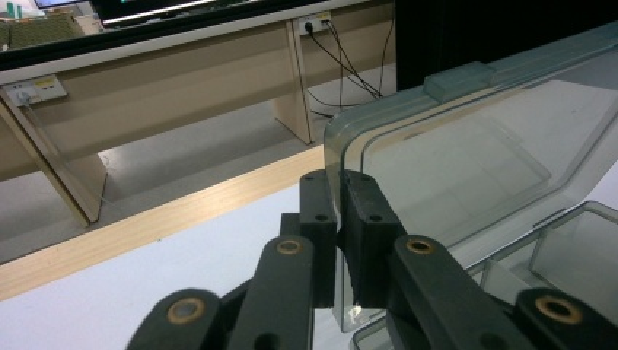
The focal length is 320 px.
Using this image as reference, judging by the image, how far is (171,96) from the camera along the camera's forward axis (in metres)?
1.44

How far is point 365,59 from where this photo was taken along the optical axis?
1761mm

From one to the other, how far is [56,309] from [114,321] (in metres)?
0.06

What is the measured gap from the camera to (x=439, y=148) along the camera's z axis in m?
0.14

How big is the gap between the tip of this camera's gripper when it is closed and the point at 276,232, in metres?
0.20

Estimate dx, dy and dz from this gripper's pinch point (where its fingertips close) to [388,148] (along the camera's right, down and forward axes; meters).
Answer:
(0.021, -0.018, 0.010)

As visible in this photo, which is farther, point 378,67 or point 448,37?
point 378,67

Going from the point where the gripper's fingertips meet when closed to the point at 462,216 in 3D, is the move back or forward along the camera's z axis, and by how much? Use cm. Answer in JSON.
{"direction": "forward", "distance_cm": 8.7}

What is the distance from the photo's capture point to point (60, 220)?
157.3 cm

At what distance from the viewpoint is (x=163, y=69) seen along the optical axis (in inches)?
53.92

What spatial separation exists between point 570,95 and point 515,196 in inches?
2.78

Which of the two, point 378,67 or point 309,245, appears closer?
point 309,245

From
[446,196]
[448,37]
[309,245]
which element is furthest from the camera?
[448,37]

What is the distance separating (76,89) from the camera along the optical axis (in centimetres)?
125.4

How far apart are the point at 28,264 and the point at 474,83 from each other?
0.46m

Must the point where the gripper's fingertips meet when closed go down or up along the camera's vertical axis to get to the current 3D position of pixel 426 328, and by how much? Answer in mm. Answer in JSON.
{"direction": "down", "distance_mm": 19}

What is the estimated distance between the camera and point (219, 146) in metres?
2.07

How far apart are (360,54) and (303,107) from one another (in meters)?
0.42

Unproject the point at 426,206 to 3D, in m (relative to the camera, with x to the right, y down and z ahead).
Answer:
(0.064, 0.017, 0.173)

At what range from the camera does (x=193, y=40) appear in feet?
4.26

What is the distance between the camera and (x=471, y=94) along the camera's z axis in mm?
107

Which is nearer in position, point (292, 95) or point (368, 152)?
point (368, 152)

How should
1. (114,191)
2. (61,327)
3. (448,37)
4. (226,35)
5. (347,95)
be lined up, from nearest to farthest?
(61,327), (448,37), (226,35), (114,191), (347,95)

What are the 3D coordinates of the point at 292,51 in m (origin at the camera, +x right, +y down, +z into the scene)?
(-0.085, -0.621, 1.583)

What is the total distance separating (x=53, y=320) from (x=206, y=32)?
1286 millimetres

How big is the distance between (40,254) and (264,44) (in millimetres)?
1363

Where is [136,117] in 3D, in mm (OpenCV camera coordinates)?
(-778, -262, 1416)
